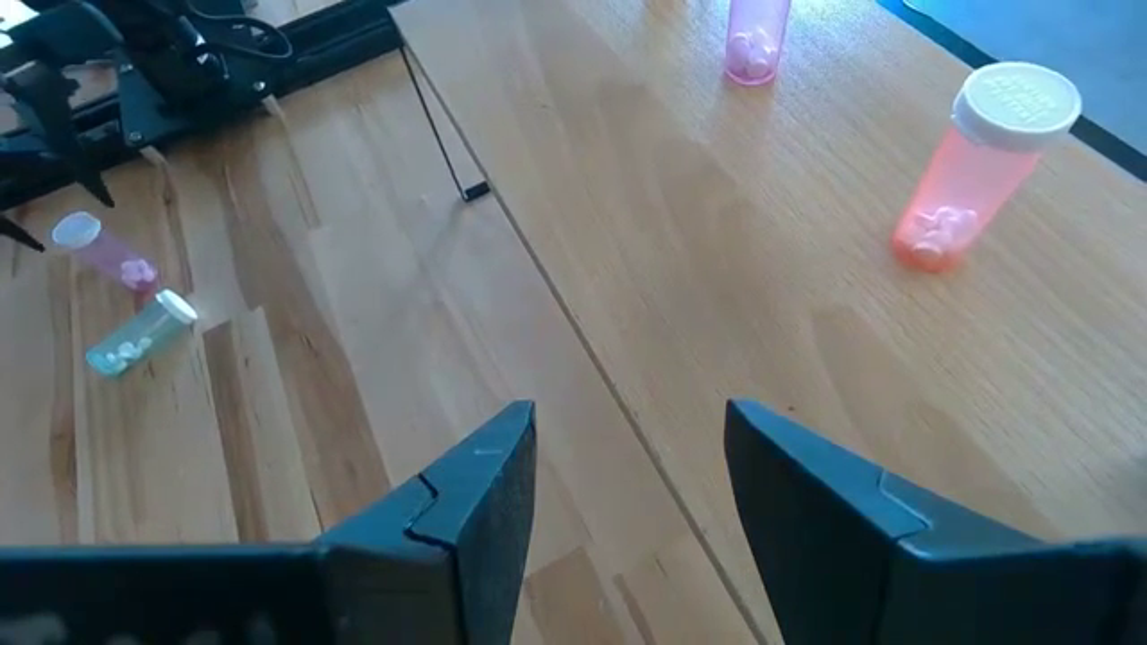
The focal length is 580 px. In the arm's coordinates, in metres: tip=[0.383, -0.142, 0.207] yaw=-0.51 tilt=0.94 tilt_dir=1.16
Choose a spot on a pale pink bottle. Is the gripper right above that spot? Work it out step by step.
Pale pink bottle: pixel (746, 36)
Where the gripper would land: (661, 591)
Offset right in the picture ≈ 0.049 m
Offset up in the picture ≈ 0.180 m
Picture right, in the arm's axes = (cos(yaw), sin(yaw)) = (cos(-0.51), sin(-0.51)) = (0.873, -0.488)
Picture up, in the arm's axes = (-sin(yaw), cos(yaw)) = (0.488, 0.873)
Move = offset right · picture right + offset up · picture up = 0.049 · (0.873, -0.488) + 0.180 · (0.488, 0.873) = (0.131, 0.133) m
Goal = tip + move = (0.383, -0.142) + (0.131, 0.133) = (0.514, -0.009) m
Distance to move = √(0.131² + 0.133²) = 0.187 m
Lined up (within 0.02 m)? 0.187 ≥ 0.02, so no
